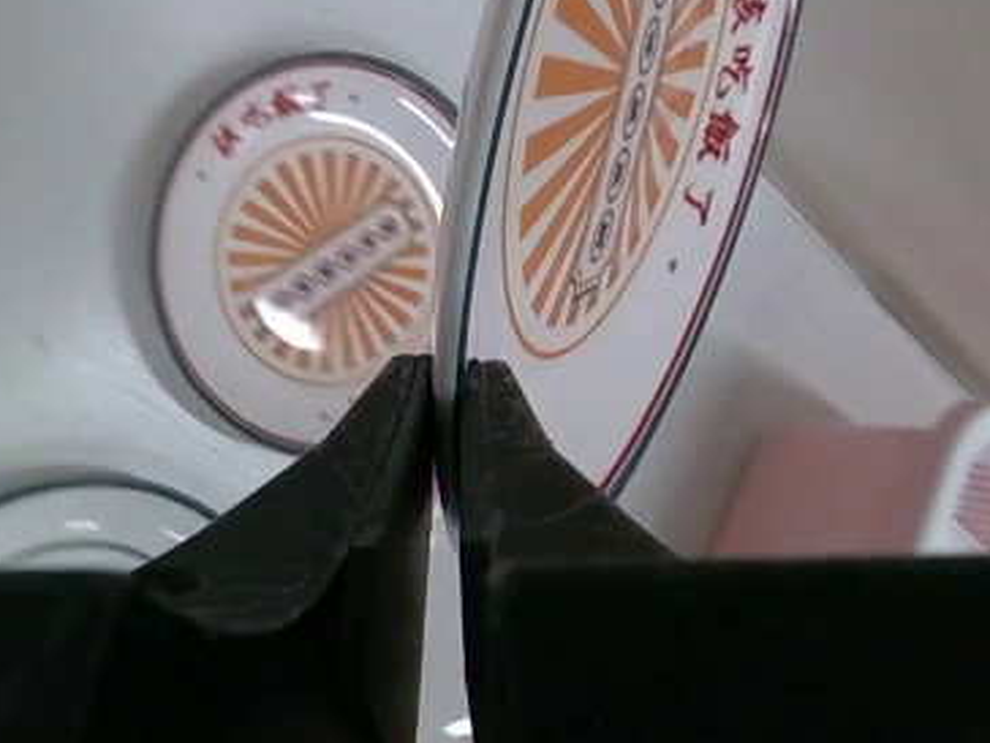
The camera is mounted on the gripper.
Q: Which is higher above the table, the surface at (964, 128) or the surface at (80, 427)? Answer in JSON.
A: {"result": "surface at (964, 128)"}
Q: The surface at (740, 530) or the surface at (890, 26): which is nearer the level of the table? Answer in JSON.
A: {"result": "surface at (740, 530)"}
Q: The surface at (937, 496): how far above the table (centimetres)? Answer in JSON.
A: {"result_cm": 14.5}
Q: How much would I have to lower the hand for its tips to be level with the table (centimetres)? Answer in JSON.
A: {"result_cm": 31.0}
